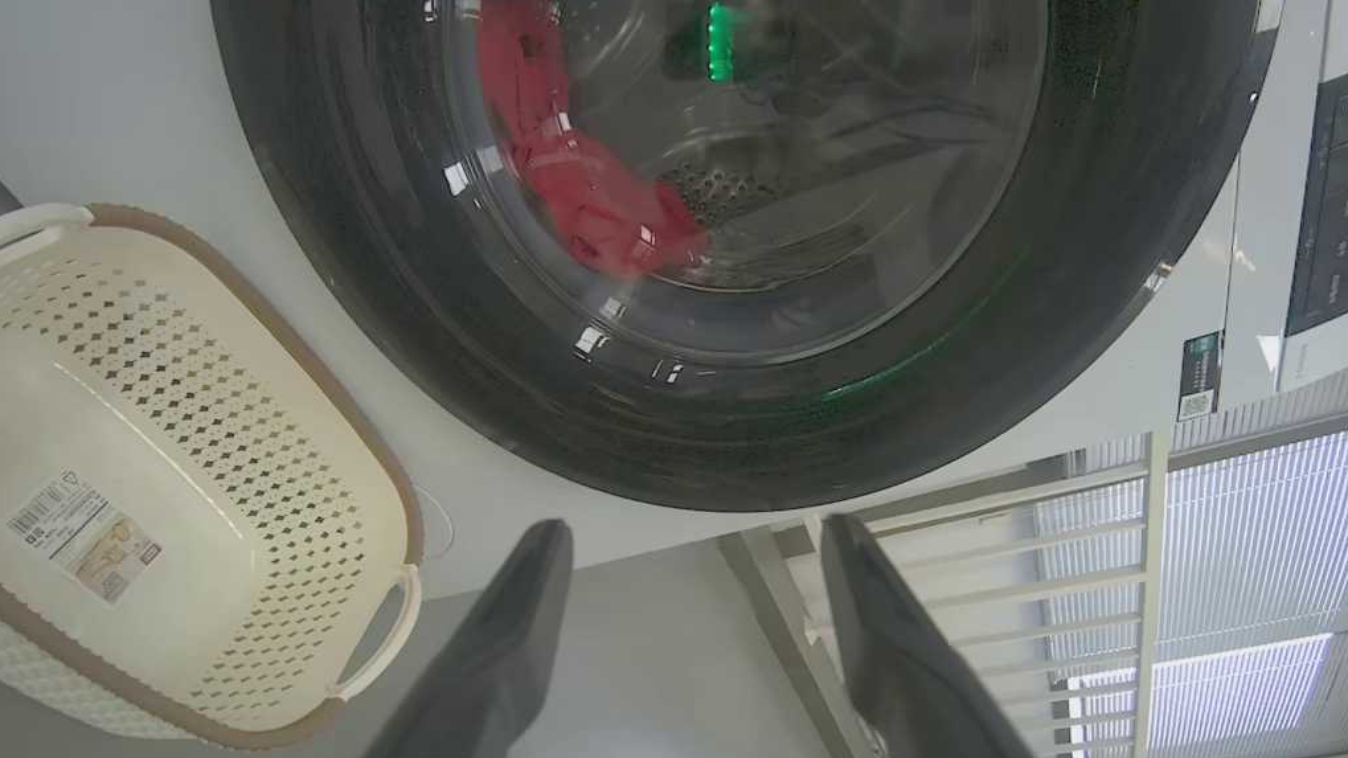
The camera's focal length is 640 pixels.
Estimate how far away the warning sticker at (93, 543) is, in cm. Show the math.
Physical size: about 7.8 cm
Endpoints: (33, 495), (136, 578)
Apparent size = sqrt((136 - 33)^2 + (578 - 495)^2) = 132 px
Depth = focal length * physical size / apparent size = 640 * 7.8 / 132 = 37.8 cm
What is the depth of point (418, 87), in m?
0.333
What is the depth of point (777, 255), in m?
0.439
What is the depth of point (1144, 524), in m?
1.611
